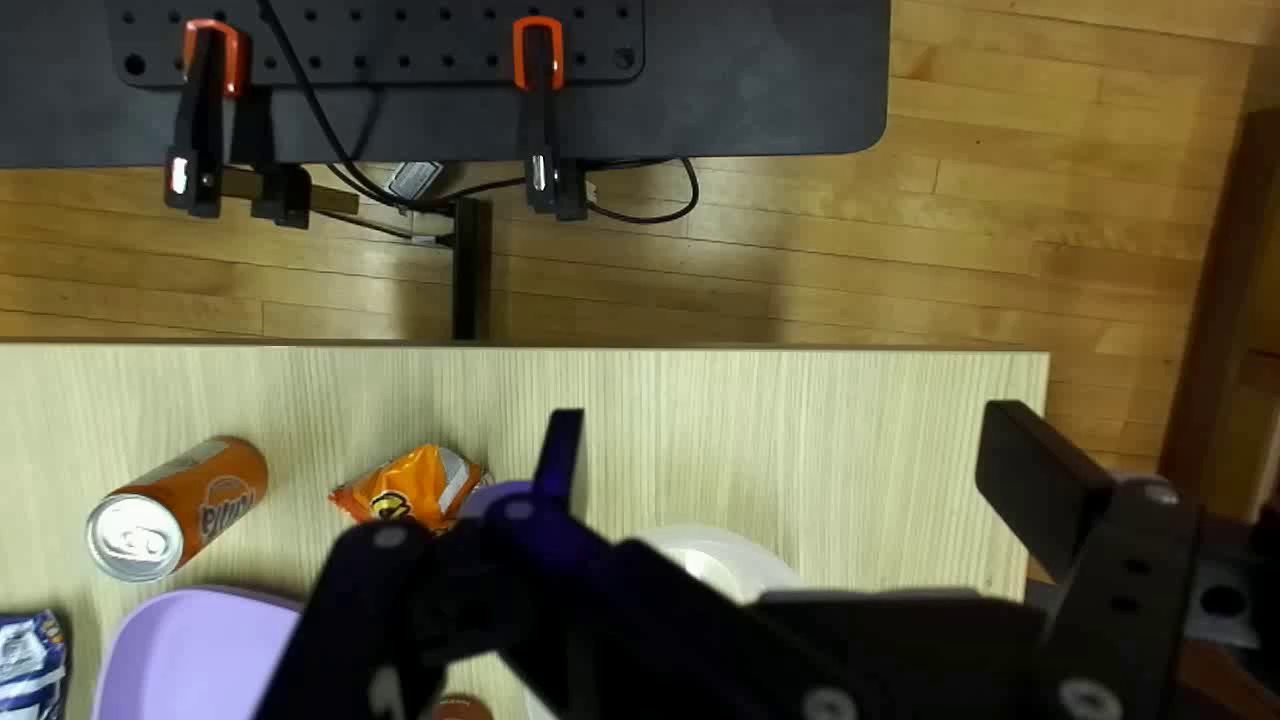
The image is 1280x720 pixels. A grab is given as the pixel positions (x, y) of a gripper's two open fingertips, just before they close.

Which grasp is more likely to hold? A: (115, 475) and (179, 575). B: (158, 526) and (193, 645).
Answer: A

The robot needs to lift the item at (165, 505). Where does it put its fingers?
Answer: [[126, 464], [209, 567]]

